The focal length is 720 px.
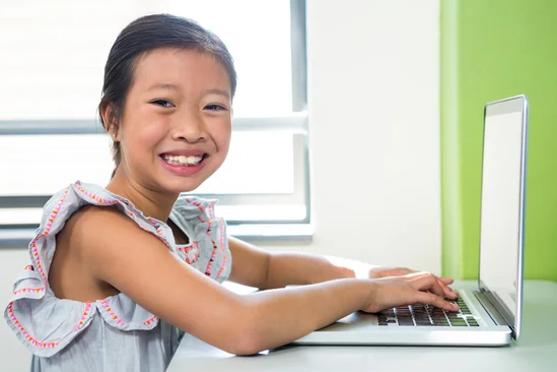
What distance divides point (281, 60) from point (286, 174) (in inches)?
13.0

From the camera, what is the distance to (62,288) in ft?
3.60

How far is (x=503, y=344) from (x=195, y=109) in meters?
0.55

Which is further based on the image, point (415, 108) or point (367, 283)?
point (415, 108)

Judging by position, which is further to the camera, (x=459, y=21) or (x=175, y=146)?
(x=459, y=21)

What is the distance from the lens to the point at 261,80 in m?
2.11

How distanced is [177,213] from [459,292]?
52 centimetres

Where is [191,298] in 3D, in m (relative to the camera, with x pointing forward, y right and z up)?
(0.92, -0.11, -0.14)

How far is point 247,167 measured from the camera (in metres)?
2.14

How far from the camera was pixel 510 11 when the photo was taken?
1470 millimetres

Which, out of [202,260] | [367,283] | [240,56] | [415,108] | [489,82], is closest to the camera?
[367,283]

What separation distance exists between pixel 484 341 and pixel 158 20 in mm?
684

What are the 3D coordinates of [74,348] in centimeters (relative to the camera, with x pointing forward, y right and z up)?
(106, -30, -24)

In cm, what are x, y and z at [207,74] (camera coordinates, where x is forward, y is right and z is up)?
(111, -11, 17)

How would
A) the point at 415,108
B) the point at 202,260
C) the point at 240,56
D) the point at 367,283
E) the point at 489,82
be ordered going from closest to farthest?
the point at 367,283, the point at 202,260, the point at 489,82, the point at 415,108, the point at 240,56

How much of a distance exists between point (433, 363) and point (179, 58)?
573 millimetres

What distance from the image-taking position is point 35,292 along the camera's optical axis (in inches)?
41.5

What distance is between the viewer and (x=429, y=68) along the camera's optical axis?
178 centimetres

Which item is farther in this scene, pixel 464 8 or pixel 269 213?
pixel 269 213

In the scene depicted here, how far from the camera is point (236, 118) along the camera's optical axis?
199cm

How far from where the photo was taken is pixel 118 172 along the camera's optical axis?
47.5 inches

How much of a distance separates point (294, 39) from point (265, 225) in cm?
52

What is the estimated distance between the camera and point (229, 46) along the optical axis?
211 centimetres
